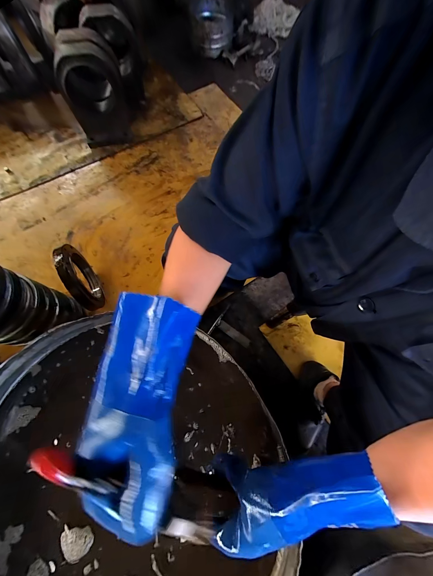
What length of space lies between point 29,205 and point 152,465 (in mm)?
1152

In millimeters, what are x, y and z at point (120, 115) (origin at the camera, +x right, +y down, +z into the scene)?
(-441, -789, 1046)

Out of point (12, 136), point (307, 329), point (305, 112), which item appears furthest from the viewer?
point (12, 136)

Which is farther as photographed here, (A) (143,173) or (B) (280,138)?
(A) (143,173)

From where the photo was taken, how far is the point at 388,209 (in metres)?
0.198

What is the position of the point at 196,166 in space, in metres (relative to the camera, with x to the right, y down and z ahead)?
(-0.101, -0.604, 1.135)

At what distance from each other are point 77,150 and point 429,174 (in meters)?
1.348

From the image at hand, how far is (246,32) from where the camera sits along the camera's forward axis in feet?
5.989

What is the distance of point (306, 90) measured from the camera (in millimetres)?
163

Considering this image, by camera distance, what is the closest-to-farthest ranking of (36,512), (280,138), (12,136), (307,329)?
(280,138) < (36,512) < (307,329) < (12,136)

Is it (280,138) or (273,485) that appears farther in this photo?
(273,485)

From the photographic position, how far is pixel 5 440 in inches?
16.43

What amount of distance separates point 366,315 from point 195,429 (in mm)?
366

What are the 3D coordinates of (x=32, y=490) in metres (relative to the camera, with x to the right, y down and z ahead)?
(-0.322, 0.355, 0.401)

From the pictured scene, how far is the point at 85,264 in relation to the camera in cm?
79.1

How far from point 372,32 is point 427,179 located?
0.092 meters

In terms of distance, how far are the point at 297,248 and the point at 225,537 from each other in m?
0.381

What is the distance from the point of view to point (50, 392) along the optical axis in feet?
1.491

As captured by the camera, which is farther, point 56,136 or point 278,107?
point 56,136

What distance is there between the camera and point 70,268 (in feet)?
2.137

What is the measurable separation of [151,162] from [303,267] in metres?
1.093

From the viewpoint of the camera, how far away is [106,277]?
0.877 m

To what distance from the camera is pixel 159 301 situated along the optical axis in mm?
246
